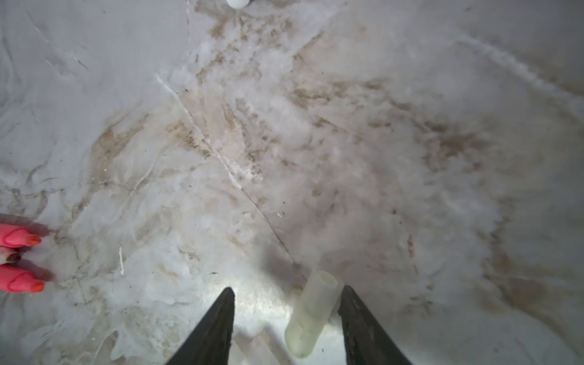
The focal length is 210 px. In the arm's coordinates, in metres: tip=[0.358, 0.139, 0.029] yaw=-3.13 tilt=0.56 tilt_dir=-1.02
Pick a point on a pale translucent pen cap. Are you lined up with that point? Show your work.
Pale translucent pen cap: pixel (312, 312)
Spot straight below the gripper: (292, 284)
Gap right in the picture ≈ 0.011 m
Gap up in the picture ≈ -0.010 m
Picture right, in the arm's axes = (cos(yaw), sin(yaw)) = (cos(-3.13), sin(-3.13)) = (-1.000, -0.012)
Picture up, in the arm's axes = (-sin(yaw), cos(yaw)) = (0.012, -1.000)
Move = gap right × picture right + gap up × picture up = 0.011 × (-1.000, -0.012) + (-0.010) × (0.012, -1.000) = (-0.011, 0.010) m
New position = tip + move = (0.358, 0.139) + (-0.011, 0.010) = (0.347, 0.149) m
Length of the move = √((-0.011)² + 0.010²) = 0.015 m
Lined up (within 0.02 m)? 0.015 < 0.02, so yes
